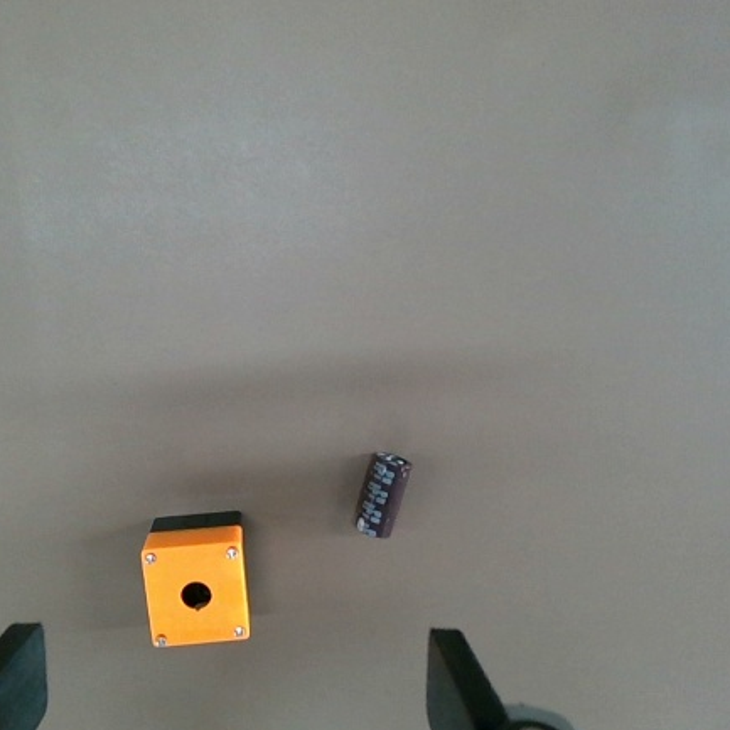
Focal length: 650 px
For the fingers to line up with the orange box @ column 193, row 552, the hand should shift 5 cm to the left.
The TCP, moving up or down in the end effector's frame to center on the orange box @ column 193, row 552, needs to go 8 cm down.
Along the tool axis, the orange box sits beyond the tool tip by 30 cm.
